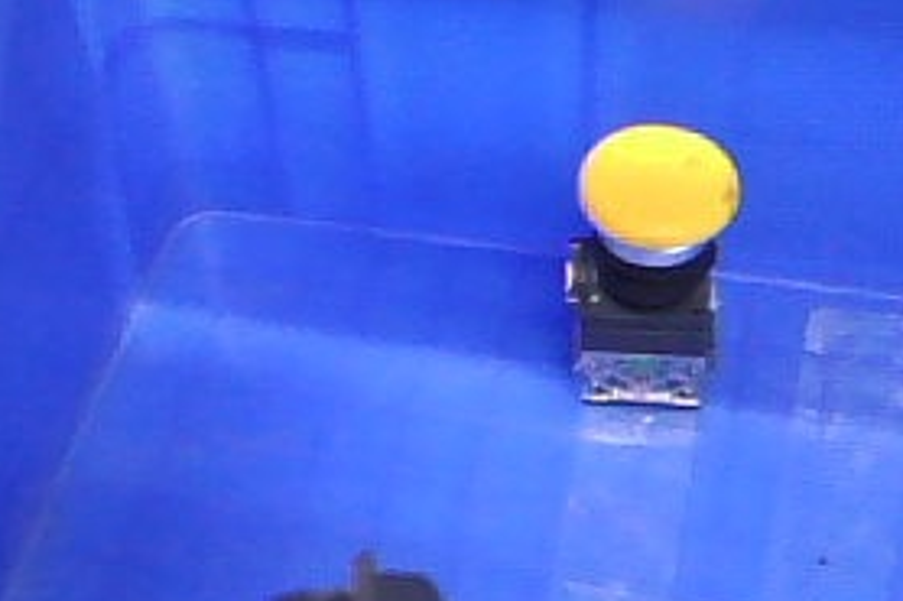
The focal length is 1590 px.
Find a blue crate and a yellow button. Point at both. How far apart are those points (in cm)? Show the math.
Blue crate: pixel (108, 290), depth ≈ 44.3 cm
Yellow button: pixel (654, 183), depth ≈ 37.1 cm
Gap across the image ≈ 14.1 cm
Depth gap = 44.3 - 37.1 = 7.2 cm
Total distance = √(gap across the image² + depth gap²) = √(14.1² + 7.2²) = 15.8 cm
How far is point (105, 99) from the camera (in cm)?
42.2
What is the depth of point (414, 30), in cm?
40.5
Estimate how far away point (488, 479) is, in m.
0.412
